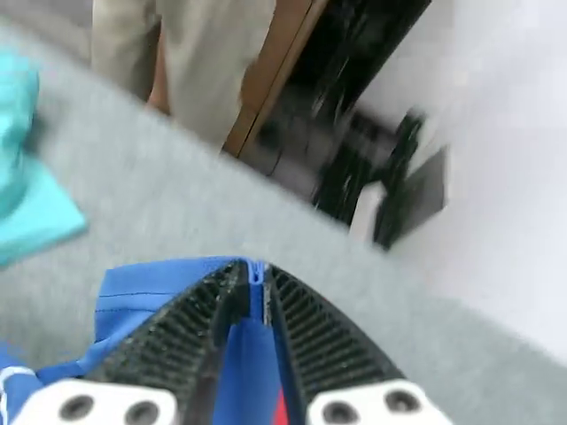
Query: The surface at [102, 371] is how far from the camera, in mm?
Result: 83 millimeters.
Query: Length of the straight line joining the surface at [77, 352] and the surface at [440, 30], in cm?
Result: Close to 137.5 centimeters.
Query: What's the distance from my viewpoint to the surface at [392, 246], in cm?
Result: Roughly 113.9 centimeters from the viewpoint.
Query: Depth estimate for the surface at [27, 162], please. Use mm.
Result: It's roughly 374 millimeters from the lens.
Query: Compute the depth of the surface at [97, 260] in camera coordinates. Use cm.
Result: Around 36.2 centimeters.
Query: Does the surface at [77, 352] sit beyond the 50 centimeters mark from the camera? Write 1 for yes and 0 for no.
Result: 0
